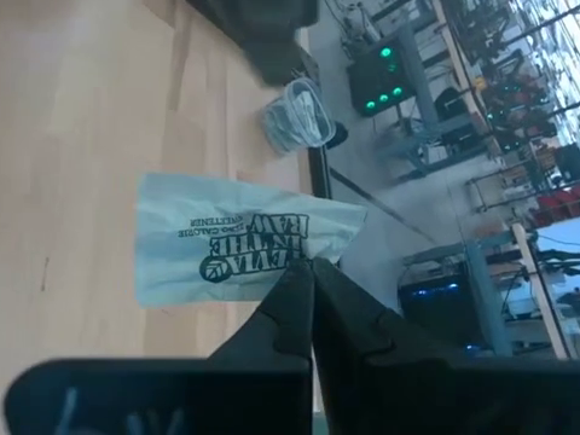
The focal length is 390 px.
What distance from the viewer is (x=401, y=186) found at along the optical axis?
11.608 feet

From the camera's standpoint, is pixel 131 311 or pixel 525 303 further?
pixel 525 303

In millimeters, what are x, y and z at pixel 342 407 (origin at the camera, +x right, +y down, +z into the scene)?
(9, 33, 69)

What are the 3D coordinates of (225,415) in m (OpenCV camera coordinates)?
(-0.006, 0.018, 0.035)

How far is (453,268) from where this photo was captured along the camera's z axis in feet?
9.277

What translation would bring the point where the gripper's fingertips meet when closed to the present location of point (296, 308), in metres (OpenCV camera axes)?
(-0.001, -0.001, -0.034)

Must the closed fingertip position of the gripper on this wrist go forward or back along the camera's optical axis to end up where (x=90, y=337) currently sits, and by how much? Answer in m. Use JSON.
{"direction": "forward", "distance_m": 0.131}

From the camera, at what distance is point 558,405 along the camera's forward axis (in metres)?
0.037

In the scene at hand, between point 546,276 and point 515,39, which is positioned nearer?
point 546,276

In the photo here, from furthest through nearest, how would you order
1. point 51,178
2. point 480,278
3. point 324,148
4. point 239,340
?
point 480,278
point 324,148
point 51,178
point 239,340

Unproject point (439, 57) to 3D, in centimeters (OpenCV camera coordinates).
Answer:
(124.3, -134.1, 336.4)

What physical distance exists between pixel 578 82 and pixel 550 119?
32.3cm

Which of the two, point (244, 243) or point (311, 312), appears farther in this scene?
point (244, 243)

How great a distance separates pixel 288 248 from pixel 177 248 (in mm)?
32

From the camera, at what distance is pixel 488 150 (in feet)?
11.147

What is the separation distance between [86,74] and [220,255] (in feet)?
0.870

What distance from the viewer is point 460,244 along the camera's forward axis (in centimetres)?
290.0

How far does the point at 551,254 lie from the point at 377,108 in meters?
1.682

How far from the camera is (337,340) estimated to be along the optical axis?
71 millimetres

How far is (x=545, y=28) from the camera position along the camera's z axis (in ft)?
11.051

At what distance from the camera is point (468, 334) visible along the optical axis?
2.488m

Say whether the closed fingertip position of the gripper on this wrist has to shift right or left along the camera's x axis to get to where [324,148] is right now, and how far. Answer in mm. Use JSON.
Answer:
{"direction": "right", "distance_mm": 47}

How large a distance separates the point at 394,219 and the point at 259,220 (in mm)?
3173

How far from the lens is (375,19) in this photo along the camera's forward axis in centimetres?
385.6

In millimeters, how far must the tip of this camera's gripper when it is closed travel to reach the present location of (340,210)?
27

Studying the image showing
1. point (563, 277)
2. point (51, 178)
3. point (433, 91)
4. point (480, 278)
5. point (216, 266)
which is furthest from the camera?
point (433, 91)

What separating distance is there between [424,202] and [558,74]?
1.438 meters
